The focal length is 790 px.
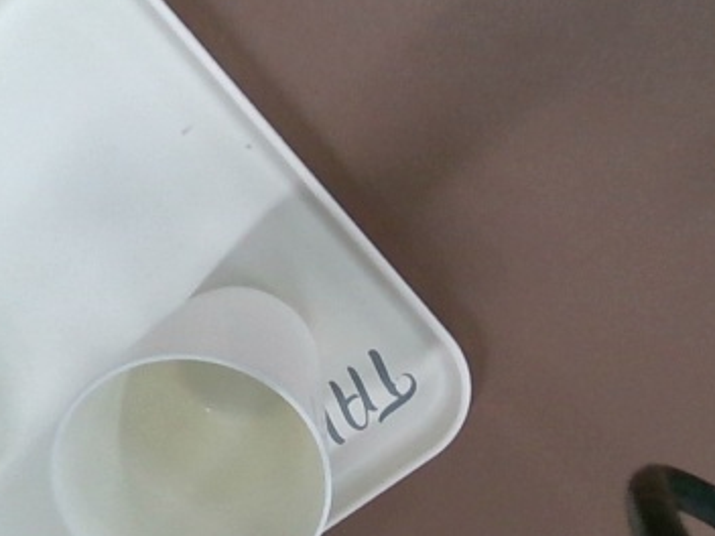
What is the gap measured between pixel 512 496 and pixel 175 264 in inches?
6.18

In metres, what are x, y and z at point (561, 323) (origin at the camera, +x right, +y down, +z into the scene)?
(0.074, 0.020, 0.284)

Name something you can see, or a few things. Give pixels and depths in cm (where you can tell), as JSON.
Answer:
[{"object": "tray", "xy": [23, 167], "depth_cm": 26.7}, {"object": "cup", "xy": [193, 461]}]

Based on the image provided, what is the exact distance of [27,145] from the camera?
0.265 m

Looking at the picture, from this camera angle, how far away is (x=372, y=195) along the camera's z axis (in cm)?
27.1

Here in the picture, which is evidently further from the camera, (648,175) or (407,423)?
(407,423)

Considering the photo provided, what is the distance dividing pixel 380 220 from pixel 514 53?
7.1 cm

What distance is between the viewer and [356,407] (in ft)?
0.962

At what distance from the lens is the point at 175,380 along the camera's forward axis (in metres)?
0.291

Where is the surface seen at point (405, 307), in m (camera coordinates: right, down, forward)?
(0.017, 0.014, 0.280)

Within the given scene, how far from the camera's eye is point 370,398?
292 mm

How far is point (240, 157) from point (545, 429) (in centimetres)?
15.1

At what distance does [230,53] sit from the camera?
0.845 ft

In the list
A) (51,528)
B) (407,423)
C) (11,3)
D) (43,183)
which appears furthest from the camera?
(51,528)

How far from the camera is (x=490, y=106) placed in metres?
0.261

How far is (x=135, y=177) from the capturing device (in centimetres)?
26.8

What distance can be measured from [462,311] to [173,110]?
12.2 centimetres

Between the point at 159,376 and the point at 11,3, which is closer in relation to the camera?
the point at 11,3
